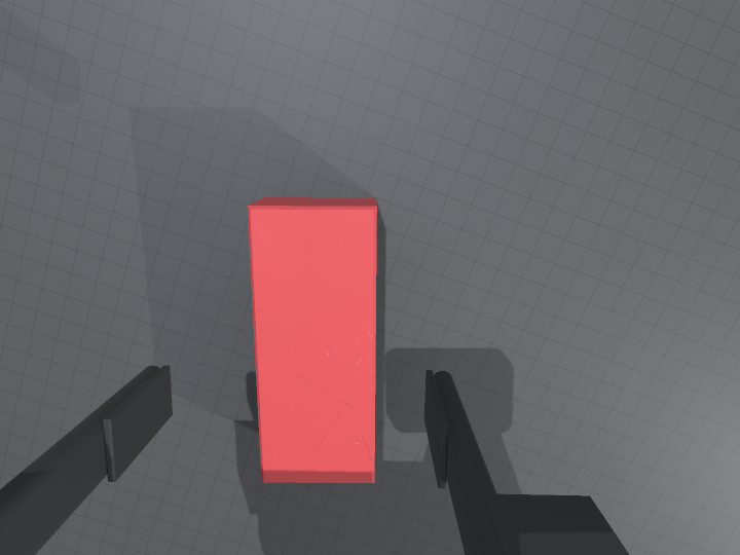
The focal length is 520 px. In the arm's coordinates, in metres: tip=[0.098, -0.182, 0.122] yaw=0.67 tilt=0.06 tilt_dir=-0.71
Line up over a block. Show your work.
Block: pixel (315, 337)
Going straight down, the gripper lands at: (315, 333)
Gap right in the image: about 0.000 m
Gap up in the image: about -0.002 m
Image right, in the arm's axes = (cos(yaw), sin(yaw)) = (cos(0.67), sin(0.67)) = (0.784, 0.621)
Image up, in the arm's axes = (-sin(yaw), cos(yaw)) = (-0.621, 0.784)
Move = gap right * image right + gap up * image up = 0.000 * (0.784, 0.621) + (-0.002) * (-0.621, 0.784) = (0.001, -0.002) m
Target = tip + move = (0.098, -0.182) + (0.001, -0.002) = (0.099, -0.184) m
Distance to move = sqrt(0.001^2 + (-0.002)^2) = 0.002 m
Lined up before the move (within 0.02 m)? 0.002 < 0.02, so yes
